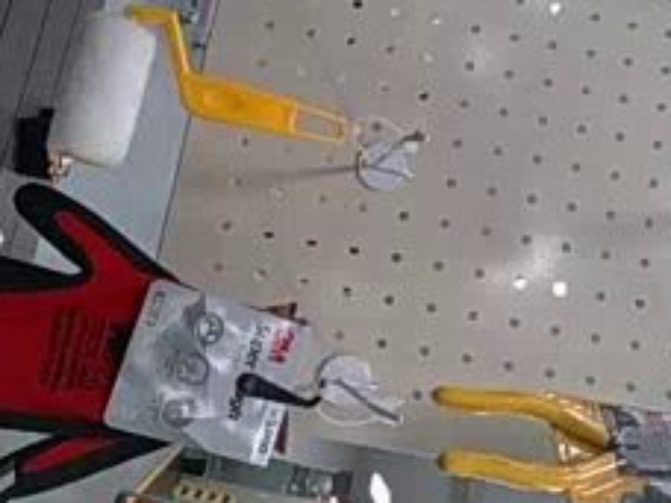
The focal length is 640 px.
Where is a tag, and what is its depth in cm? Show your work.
Pixel: (204, 339)
Edges: (186, 443), (231, 300)
Size in pixels = √((231 - 186)² + (443 - 300)²) = 150 px
Physical size ≈ 7.4 cm
Distance = focal length × physical size / size in pixels = 640 × 7.4 / 150 = 31.6 cm
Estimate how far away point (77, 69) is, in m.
0.340
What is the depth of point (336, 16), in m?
0.453
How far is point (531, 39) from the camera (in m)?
0.461
